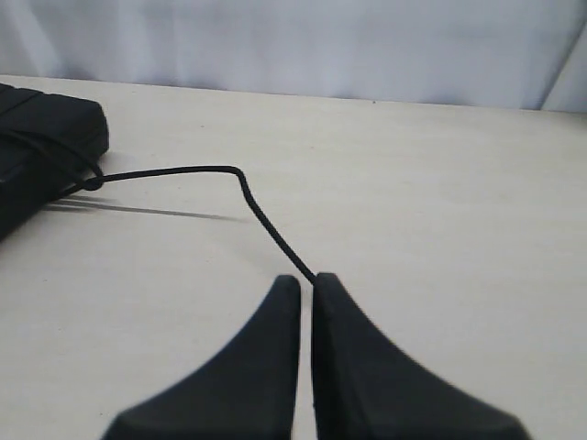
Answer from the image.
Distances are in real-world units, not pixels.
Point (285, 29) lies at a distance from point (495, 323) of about 0.486 meters.
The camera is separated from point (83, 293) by 0.352 meters.
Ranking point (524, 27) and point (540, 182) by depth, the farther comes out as point (524, 27).
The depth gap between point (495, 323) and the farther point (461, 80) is 0.344 meters.
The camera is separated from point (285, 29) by 0.657 meters.
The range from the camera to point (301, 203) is 0.472 meters.
